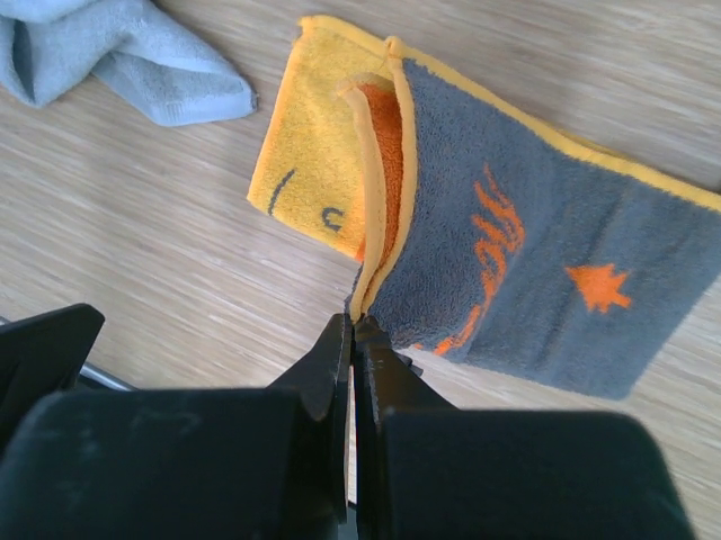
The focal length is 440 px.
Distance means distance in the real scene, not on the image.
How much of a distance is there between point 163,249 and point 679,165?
13.90 inches

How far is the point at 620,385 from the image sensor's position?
271 mm

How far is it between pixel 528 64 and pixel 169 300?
319 millimetres

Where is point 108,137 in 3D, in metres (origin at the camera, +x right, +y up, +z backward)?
(-0.194, 0.101, -0.334)

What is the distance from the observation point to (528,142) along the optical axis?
9.20 inches

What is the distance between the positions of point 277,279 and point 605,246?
21.9 cm

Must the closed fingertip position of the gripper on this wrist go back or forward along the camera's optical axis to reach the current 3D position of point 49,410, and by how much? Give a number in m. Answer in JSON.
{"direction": "back", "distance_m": 0.115}

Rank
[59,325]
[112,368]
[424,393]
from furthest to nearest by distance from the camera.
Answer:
1. [112,368]
2. [59,325]
3. [424,393]

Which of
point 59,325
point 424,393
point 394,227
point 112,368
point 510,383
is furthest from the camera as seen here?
point 112,368

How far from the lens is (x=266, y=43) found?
0.900 feet

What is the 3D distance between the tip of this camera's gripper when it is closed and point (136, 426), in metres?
0.12

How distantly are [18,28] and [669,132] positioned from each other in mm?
420

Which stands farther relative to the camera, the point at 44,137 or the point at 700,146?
the point at 44,137

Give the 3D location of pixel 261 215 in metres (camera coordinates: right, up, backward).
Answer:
(-0.072, 0.039, -0.317)

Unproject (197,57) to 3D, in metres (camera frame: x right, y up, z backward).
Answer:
(-0.101, 0.130, -0.268)

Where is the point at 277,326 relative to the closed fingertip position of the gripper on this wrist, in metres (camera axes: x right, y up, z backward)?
(-0.063, -0.027, -0.197)

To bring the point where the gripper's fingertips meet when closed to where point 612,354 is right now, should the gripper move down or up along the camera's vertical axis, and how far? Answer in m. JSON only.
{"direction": "down", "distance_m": 0.034}

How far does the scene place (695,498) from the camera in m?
0.29

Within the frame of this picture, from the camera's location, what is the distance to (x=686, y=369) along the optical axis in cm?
26.5

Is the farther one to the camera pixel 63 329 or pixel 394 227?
pixel 63 329

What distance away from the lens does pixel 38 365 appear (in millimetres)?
164

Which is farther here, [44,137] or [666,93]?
[44,137]

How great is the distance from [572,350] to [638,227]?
0.08 meters

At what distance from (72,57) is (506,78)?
10.88 inches

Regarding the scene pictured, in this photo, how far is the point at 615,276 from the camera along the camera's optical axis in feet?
0.82

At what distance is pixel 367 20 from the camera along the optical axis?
0.829 feet

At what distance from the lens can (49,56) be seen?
30.7 cm
